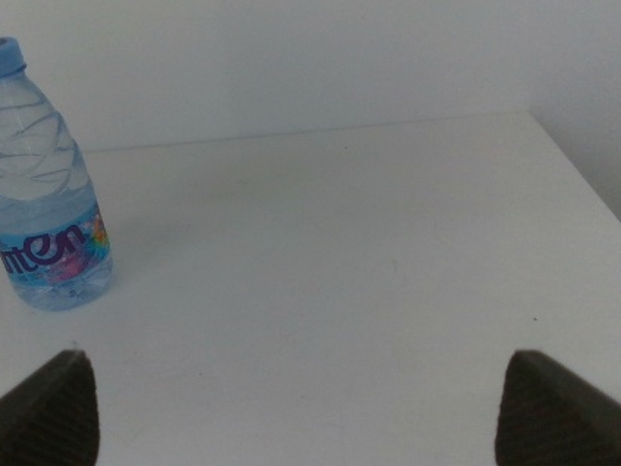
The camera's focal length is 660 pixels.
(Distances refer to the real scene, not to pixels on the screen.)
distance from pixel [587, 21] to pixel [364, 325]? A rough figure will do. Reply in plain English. distance from pixel [587, 21] to pixel [364, 325] is roughly 0.38 meters
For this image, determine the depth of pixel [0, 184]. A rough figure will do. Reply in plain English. In camera coordinates, pixel [0, 184] has a depth of 0.37 meters.
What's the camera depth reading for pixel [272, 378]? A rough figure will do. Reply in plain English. Looking through the camera, pixel [272, 378] is about 0.35 meters away.
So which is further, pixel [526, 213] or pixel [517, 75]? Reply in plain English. Out of pixel [526, 213] and pixel [517, 75], the one further from the camera is pixel [517, 75].
